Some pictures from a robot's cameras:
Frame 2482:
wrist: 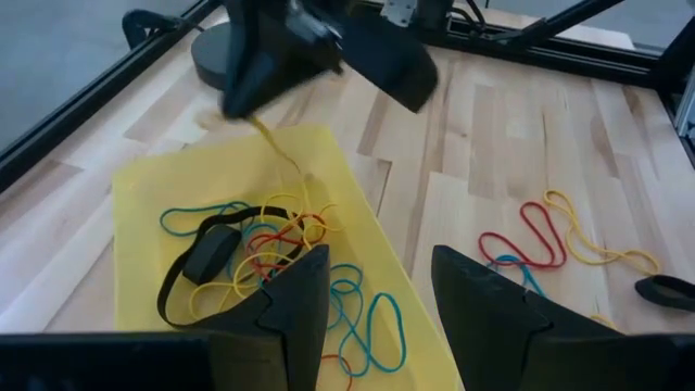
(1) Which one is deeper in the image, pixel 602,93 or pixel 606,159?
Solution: Pixel 602,93.
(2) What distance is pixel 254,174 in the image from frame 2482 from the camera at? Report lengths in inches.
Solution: Approximately 14.0 inches.
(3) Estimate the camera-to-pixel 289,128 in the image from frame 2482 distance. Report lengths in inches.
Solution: Approximately 12.9 inches.
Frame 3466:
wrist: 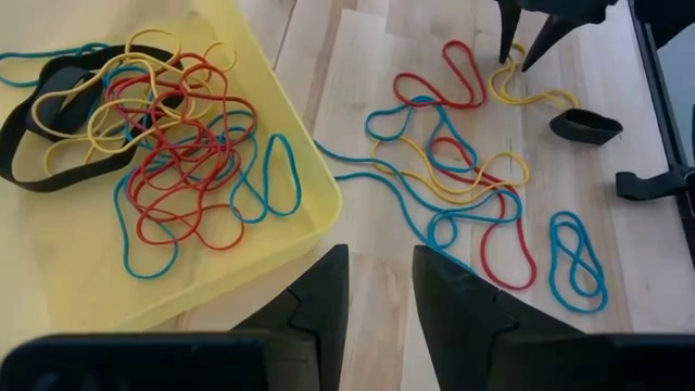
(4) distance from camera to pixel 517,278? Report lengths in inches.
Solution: Approximately 10.0 inches.
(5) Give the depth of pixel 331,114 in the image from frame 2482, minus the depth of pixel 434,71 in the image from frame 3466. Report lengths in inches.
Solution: 5.0 inches.
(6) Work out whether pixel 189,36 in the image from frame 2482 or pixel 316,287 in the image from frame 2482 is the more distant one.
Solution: Pixel 189,36 in the image from frame 2482.
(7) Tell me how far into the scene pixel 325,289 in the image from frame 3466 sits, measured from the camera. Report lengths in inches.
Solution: Approximately 2.9 inches.
